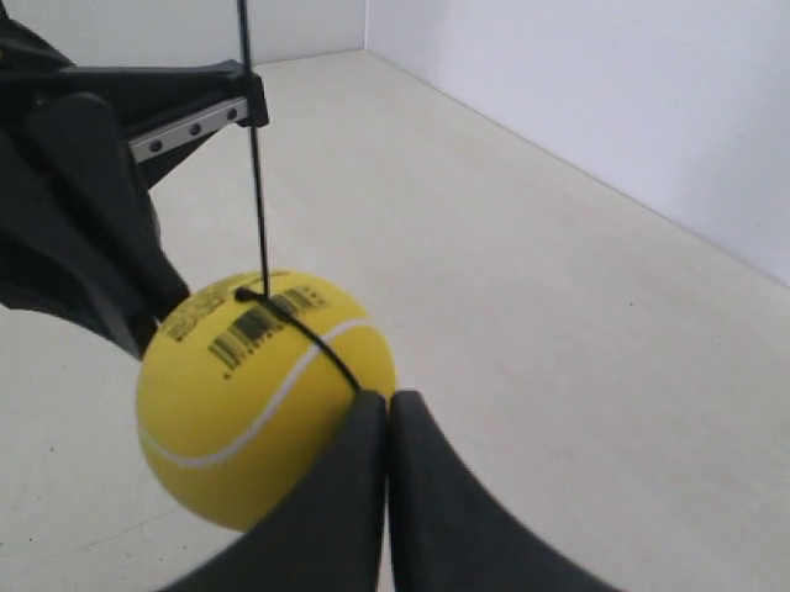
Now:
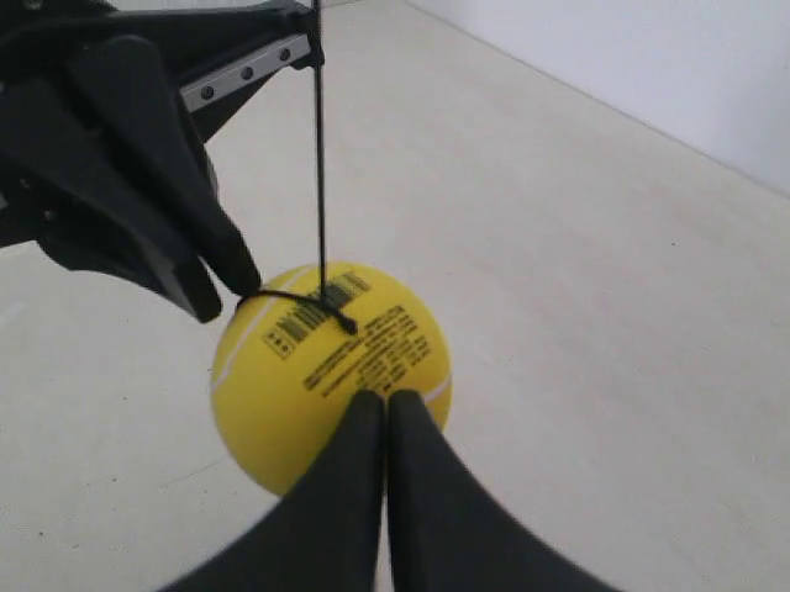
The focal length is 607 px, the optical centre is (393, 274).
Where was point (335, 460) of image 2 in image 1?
on the gripper
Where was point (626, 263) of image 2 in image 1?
[588, 324]
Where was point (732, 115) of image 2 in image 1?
[694, 183]
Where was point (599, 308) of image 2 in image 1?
[559, 370]
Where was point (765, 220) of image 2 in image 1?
[727, 287]
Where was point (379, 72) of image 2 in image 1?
[354, 125]
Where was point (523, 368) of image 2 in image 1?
[480, 430]
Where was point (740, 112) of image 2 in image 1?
[701, 181]
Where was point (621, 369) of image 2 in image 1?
[580, 434]
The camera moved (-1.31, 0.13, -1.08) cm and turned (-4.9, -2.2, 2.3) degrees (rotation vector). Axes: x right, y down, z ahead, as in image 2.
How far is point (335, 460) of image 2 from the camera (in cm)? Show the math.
Same point in image 1: it moves with the camera, so can't triangulate
Depth by eye: about 8.8 cm
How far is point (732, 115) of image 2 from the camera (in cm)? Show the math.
Same point in image 1: (694, 183)
Lens distortion: small
Corrected for the turn = (694, 183) rotated by (4.9, 2.2, -2.3) degrees = (724, 114)
Shift in x = 724 - 732 = -8 px, too small to triangulate
Depth by eye: about 59.3 cm
